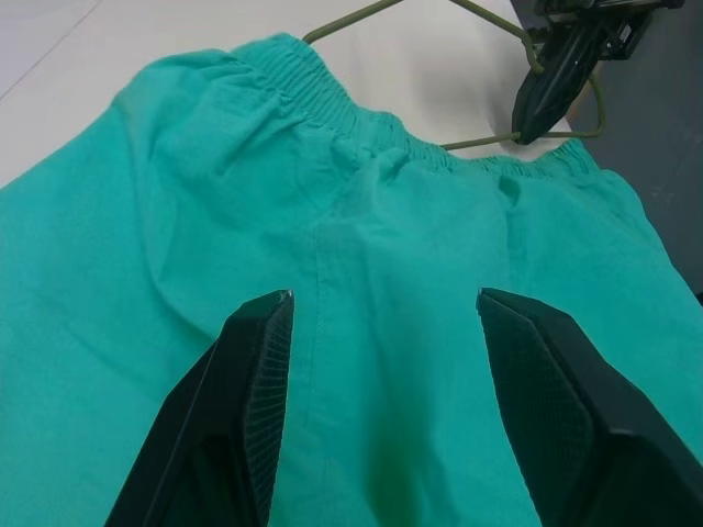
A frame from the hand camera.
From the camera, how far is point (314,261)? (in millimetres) Its depth is about 172 mm.
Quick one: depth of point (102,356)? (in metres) It's roughly 0.148 m from the lens.
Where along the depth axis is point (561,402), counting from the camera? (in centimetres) Somewhere near 6.7 cm.
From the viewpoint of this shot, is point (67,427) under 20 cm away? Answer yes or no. Yes.
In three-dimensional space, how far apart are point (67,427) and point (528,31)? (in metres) 0.326 m
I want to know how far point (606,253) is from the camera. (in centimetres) About 20.1 cm from the camera.
